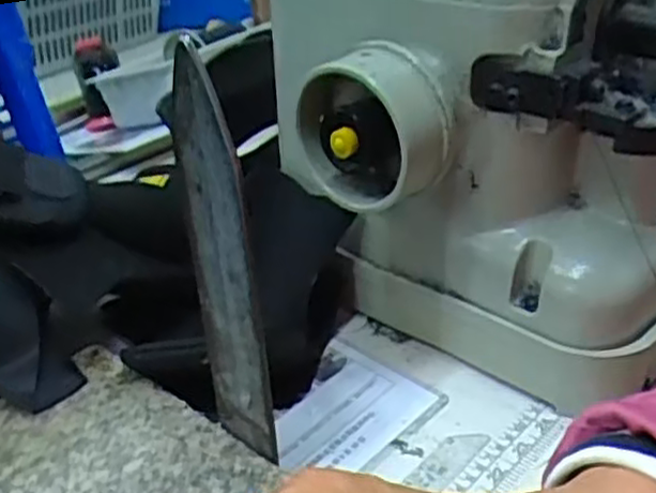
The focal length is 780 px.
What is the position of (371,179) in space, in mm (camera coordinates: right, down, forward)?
(24, -37, 432)

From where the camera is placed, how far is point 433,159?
15.82 inches

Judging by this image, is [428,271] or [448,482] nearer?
[448,482]

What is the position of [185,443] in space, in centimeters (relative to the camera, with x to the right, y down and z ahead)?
(-7.6, 10.5, 41.8)

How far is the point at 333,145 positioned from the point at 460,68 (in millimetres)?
92

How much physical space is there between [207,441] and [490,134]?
0.746 ft

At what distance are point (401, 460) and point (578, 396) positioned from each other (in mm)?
111

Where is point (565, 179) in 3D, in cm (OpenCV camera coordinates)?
(14.2, -4.0, 46.7)

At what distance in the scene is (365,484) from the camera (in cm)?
18.1

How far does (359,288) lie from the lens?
54.7 centimetres

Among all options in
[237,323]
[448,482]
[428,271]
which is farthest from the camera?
[428,271]

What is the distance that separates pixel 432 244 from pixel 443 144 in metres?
0.090

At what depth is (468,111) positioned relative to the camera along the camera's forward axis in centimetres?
43.1

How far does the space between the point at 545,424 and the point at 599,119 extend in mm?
182

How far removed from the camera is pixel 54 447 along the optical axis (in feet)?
1.364

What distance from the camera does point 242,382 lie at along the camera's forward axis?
39.5cm

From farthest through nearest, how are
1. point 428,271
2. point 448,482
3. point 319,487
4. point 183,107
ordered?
1. point 428,271
2. point 448,482
3. point 183,107
4. point 319,487

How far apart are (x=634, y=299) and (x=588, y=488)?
26.9cm

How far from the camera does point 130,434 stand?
42.3 cm

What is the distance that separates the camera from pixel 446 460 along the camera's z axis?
0.442 meters

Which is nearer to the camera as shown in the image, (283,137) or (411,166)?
(411,166)

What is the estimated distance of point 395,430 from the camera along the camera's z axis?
46.4cm

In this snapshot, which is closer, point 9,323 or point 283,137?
point 9,323
